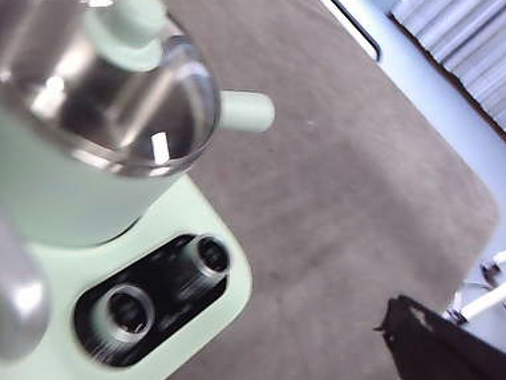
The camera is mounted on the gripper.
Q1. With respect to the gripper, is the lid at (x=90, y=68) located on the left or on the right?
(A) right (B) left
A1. (B) left

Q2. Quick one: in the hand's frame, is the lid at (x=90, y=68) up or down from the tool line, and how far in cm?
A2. up by 0.6 centimeters

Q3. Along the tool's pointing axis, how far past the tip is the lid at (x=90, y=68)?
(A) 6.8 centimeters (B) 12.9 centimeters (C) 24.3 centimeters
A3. (C) 24.3 centimeters

